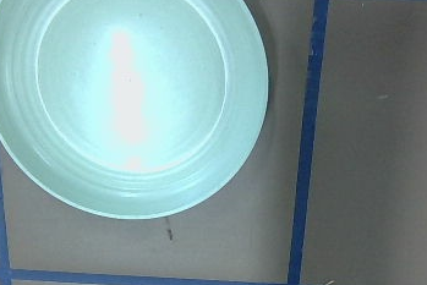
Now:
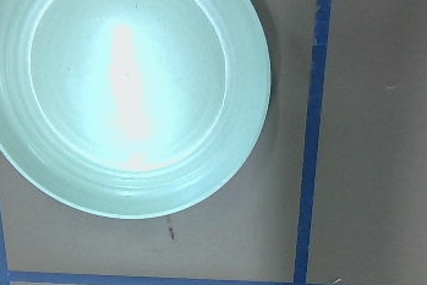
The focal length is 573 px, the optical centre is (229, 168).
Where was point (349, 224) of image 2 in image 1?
[342, 228]
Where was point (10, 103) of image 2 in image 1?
[17, 106]
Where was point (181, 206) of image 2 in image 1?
[180, 207]
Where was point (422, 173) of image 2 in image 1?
[413, 179]
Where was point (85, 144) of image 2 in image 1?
[88, 147]
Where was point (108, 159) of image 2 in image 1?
[110, 161]
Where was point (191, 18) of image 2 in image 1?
[193, 27]
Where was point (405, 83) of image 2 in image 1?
[397, 93]
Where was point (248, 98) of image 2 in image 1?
[247, 104]
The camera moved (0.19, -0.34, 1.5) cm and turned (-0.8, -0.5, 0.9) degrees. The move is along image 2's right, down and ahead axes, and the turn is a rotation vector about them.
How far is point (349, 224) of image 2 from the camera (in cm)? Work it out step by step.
Same point in image 1: (342, 228)
Lens distortion: small
Corrected for the turn = (342, 228) rotated by (0.8, 0.5, -0.9) degrees = (348, 218)
Parallax in y = 218 - 224 = -6 px, too small to triangulate
Depth ≈ 43.2 cm
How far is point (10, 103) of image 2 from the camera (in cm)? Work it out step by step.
Same point in image 1: (17, 106)
Lens distortion: small
Corrected for the turn = (17, 106) rotated by (0.8, 0.5, -0.9) degrees = (21, 101)
Parallax in x = 21 - 10 = 11 px
Pixels from centre = 21 - 229 = -208 px
Depth = (focal length × move right - pixels from centre × move ahead) / parallax = (573 × 0.19 - (-208) × 1.5) / 11 = (108.87 - (-312)) / 11 = 420.87 / 11 = 38.3 cm
